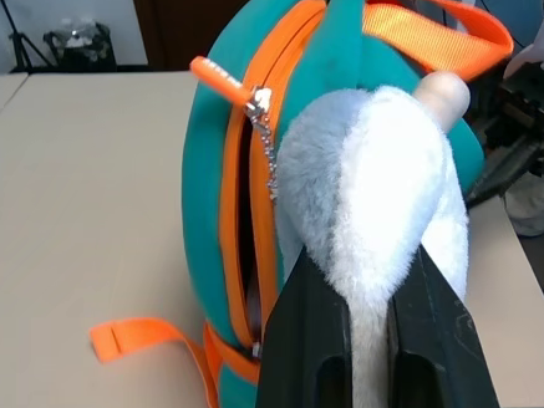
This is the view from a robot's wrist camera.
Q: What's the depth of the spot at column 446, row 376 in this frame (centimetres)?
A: 7 centimeters.
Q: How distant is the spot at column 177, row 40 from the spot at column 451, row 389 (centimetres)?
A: 248 centimeters.
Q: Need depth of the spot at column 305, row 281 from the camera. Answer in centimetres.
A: 10 centimeters.
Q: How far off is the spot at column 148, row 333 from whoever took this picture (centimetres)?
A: 39 centimeters.
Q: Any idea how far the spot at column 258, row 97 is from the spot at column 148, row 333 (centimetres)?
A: 25 centimeters.
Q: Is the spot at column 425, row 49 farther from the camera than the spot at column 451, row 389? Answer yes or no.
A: Yes.
